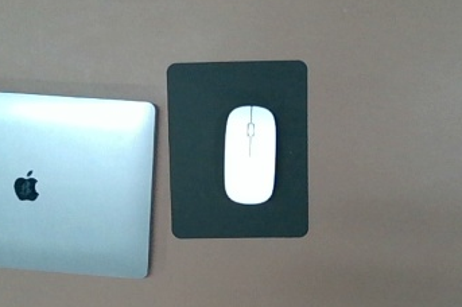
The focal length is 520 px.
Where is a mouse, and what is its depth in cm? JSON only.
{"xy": [249, 155], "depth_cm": 60.5}
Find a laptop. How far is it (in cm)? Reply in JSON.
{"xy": [28, 181], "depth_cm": 62.2}
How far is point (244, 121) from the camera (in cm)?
60.4
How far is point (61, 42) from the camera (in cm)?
61.0
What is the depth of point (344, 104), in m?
0.609
